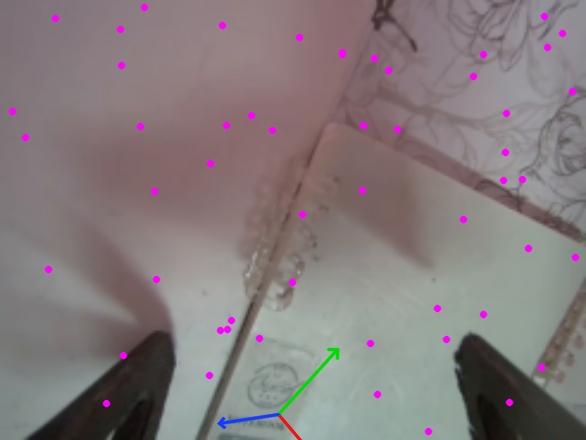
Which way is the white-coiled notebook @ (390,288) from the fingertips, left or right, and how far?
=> Right by 0.030 m
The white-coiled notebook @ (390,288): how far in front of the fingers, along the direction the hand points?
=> ~0.029 m
